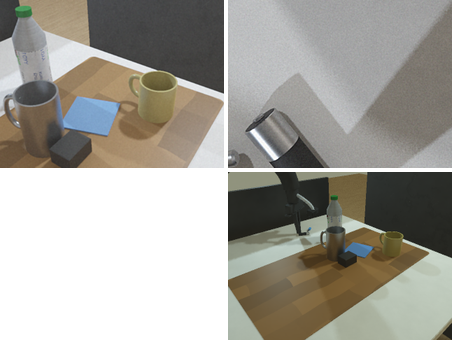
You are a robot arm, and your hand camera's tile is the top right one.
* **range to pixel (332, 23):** 11.1 cm
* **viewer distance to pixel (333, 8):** 10.9 cm
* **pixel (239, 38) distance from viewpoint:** 11.1 cm
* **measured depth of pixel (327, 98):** 11.7 cm
